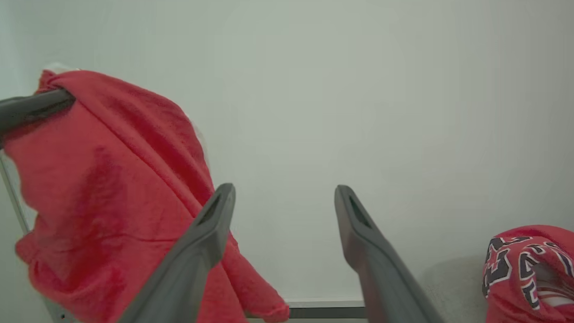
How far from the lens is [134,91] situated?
18.3cm

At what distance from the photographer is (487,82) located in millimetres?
535

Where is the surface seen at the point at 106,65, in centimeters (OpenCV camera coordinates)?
(-48.4, -25.7, 68.5)

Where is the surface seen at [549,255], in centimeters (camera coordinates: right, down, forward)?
(25.2, 9.0, 22.5)

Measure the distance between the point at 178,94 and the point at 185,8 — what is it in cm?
20.2

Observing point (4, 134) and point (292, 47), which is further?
point (292, 47)

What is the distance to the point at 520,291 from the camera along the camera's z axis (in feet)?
0.761

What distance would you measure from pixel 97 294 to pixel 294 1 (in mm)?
620

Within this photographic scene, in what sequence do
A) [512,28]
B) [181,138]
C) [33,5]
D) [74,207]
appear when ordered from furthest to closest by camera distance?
1. [33,5]
2. [512,28]
3. [181,138]
4. [74,207]

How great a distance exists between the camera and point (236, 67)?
0.626 metres

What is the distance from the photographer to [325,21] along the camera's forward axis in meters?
0.570

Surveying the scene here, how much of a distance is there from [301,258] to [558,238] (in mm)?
545

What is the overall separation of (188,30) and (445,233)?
0.803 metres

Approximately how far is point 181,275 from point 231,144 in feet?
2.036

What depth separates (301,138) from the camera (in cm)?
63.4

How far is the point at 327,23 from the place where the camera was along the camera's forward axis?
570 millimetres

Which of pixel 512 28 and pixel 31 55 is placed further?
pixel 31 55

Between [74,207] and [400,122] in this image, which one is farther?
[400,122]

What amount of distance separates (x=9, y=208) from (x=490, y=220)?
4.124 feet

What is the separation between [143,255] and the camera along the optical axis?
0.499 ft

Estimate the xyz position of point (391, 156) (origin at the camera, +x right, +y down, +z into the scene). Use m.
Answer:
(0.248, -0.011, 0.603)

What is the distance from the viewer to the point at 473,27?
520 millimetres

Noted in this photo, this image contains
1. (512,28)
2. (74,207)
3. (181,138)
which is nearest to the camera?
(74,207)
